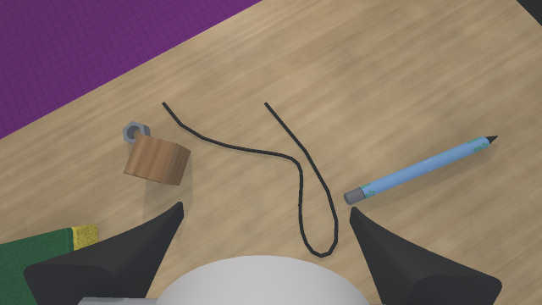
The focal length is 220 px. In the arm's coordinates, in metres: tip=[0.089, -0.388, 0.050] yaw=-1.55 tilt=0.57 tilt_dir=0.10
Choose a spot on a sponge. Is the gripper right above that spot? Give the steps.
Sponge: at (34, 253)
Going straight down, the gripper lands at: (270, 206)
Gap right in the picture ≈ -0.172 m
Gap up in the picture ≈ -0.038 m
Picture right, in the arm's axes = (cos(yaw), sin(yaw)) = (cos(-1.55), sin(-1.55)) = (0.021, -1.000)
Picture up, in the arm's axes = (-sin(yaw), cos(yaw)) = (1.000, 0.021)
Move = gap right × picture right + gap up × picture up = -0.172 × (0.021, -1.000) + (-0.038) × (1.000, 0.021) = (-0.042, 0.171) m
Goal = tip + move = (0.089, -0.388) + (-0.042, 0.171) = (0.047, -0.217) m
Length of the move = √((-0.042)² + 0.171²) = 0.176 m
Lined up (within 0.02 m)? 0.176 ≥ 0.02, so no
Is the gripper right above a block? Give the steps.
Block: at (157, 160)
Going straight down, the gripper lands at: (270, 206)
Gap right in the picture ≈ -0.087 m
Gap up in the picture ≈ 0.033 m
Picture right, in the arm's axes = (cos(yaw), sin(yaw)) = (cos(-1.55), sin(-1.55)) = (0.021, -1.000)
Picture up, in the arm's axes = (-sin(yaw), cos(yaw)) = (1.000, 0.021)
Move = gap right × picture right + gap up × picture up = -0.087 × (0.021, -1.000) + 0.033 × (1.000, 0.021) = (0.031, 0.088) m
Goal = tip + move = (0.089, -0.388) + (0.031, 0.088) = (0.120, -0.300) m
Length of the move = √(0.031² + 0.088²) = 0.093 m
Lined up (within 0.02 m)? 0.093 ≥ 0.02, so no
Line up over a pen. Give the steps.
Pen: at (417, 169)
Going straight down, the gripper lands at: (270, 206)
Gap right in the picture ≈ 0.122 m
Gap up in the picture ≈ 0.034 m
Picture right, in the arm's axes = (cos(yaw), sin(yaw)) = (cos(-1.55), sin(-1.55)) = (0.021, -1.000)
Picture up, in the arm's axes = (-sin(yaw), cos(yaw)) = (1.000, 0.021)
Move = gap right × picture right + gap up × picture up = 0.122 × (0.021, -1.000) + 0.034 × (1.000, 0.021) = (0.037, -0.121) m
Goal = tip + move = (0.089, -0.388) + (0.037, -0.121) = (0.126, -0.509) m
Length of the move = √(0.037² + (-0.121)²) = 0.127 m
Lined up to begin with (within 0.02 m)? 0.127 ≥ 0.02, so no
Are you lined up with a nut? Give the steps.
Nut: at (132, 130)
Going straight down, the gripper lands at: (270, 206)
Gap right in the picture ≈ -0.132 m
Gap up in the picture ≈ 0.065 m
Picture right, in the arm's axes = (cos(yaw), sin(yaw)) = (cos(-1.55), sin(-1.55)) = (0.021, -1.000)
Picture up, in the arm's axes = (-sin(yaw), cos(yaw)) = (1.000, 0.021)
Move = gap right × picture right + gap up × picture up = -0.132 × (0.021, -1.000) + 0.065 × (1.000, 0.021) = (0.062, 0.133) m
Goal = tip + move = (0.089, -0.388) + (0.062, 0.133) = (0.151, -0.255) m
Length of the move = √(0.062² + 0.133²) = 0.147 m
Lined up (within 0.02 m)? 0.147 ≥ 0.02, so no
